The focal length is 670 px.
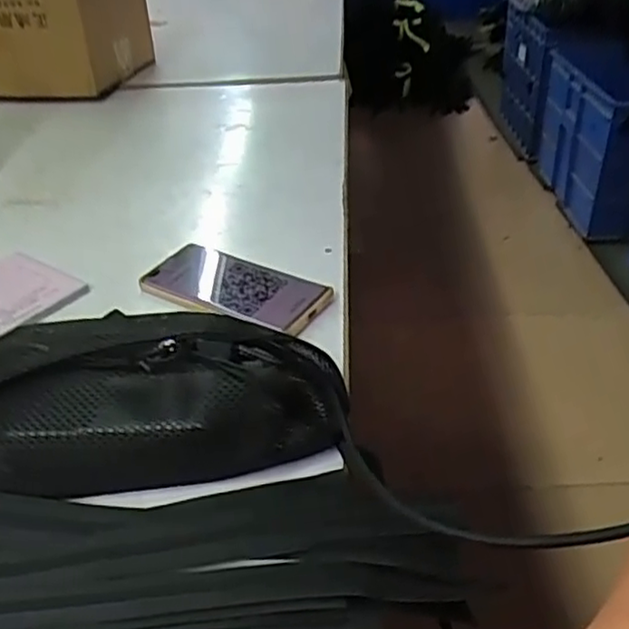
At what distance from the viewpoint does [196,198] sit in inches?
30.18

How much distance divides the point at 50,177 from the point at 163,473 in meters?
0.55

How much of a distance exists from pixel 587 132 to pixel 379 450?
1164mm

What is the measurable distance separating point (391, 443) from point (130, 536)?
1731 mm

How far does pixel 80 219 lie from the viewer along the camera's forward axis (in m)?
0.73

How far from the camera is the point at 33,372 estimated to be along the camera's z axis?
1.344 ft

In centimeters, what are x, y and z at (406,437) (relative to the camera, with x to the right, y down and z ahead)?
(28.2, 37.7, 206.8)

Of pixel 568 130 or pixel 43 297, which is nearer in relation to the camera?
pixel 43 297

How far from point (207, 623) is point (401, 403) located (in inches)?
67.57

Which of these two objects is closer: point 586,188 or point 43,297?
point 43,297

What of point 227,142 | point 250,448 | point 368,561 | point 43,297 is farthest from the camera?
point 227,142

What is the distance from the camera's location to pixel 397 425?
6.699ft

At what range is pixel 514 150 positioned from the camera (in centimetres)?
269.6

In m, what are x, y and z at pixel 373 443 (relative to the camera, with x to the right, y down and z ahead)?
(0.180, 0.392, 2.044)

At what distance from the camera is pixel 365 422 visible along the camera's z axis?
201.0 cm

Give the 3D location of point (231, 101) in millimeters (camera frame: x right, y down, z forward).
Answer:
(-124, -320, 1012)

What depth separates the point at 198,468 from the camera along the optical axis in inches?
16.36

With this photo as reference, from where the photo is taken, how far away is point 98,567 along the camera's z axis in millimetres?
371

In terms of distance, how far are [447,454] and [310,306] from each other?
1.70m

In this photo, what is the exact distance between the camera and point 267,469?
1.384 feet

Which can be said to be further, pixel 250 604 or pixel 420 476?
pixel 420 476

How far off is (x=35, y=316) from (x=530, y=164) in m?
2.35

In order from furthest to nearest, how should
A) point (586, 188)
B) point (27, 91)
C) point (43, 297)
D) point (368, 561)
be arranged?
point (586, 188)
point (27, 91)
point (43, 297)
point (368, 561)
